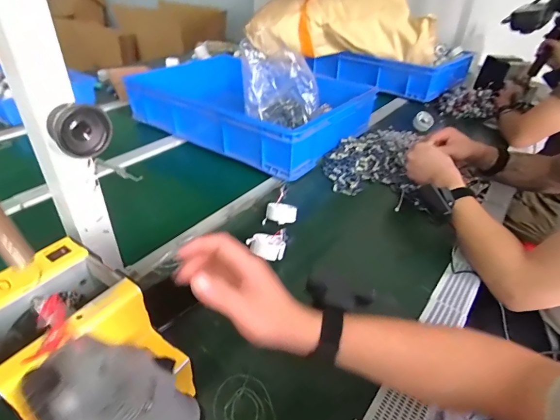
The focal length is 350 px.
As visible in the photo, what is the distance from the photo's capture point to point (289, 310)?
1.104 ft

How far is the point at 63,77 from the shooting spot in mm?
334

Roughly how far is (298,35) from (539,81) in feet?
3.005

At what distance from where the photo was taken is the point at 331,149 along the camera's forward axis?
86.8cm

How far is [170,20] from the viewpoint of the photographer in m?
2.184

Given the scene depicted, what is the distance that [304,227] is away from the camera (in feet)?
2.114

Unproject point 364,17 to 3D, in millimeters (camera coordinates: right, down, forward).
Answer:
(299, -681, 1223)

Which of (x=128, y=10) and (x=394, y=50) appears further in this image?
(x=128, y=10)

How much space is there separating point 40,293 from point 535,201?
4.132 feet

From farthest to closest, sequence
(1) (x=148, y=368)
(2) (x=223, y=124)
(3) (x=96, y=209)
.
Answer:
(2) (x=223, y=124) → (3) (x=96, y=209) → (1) (x=148, y=368)

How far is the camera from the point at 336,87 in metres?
1.088

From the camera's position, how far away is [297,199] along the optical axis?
70.3 centimetres

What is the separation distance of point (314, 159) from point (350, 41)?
0.699 meters

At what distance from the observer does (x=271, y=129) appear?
709mm

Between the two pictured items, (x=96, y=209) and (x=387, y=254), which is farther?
(x=387, y=254)

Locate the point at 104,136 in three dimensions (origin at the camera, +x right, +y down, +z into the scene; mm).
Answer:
(-181, -76, 356)

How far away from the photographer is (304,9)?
1.225 m

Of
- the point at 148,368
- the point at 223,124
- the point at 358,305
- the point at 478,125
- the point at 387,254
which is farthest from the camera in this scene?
the point at 478,125

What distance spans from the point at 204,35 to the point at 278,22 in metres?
1.238

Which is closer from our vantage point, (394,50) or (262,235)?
(262,235)

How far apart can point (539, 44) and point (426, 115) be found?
566mm

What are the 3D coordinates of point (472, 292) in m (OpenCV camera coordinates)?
(0.302, 0.129, 0.541)

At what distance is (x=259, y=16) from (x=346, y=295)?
118.3 centimetres
